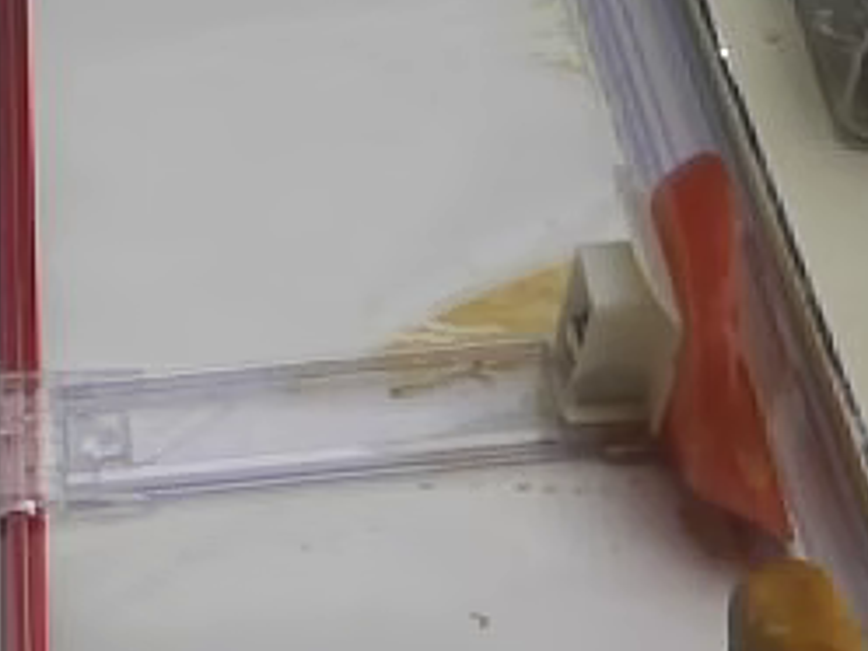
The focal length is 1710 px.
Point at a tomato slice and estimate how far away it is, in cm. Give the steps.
Position in the image: (715, 439)
Edge pixels: (673, 174), (729, 512)
Size in pixels = √((729 − 673)² + (512 − 174)²) = 343 px
True size ≈ 7.4 cm
Depth = focal length × true size ÷ size in pixels = 1710 × 7.4 ÷ 343 = 36.9 cm
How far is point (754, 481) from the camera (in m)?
0.361
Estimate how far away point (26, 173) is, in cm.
45.8
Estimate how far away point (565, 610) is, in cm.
37.4
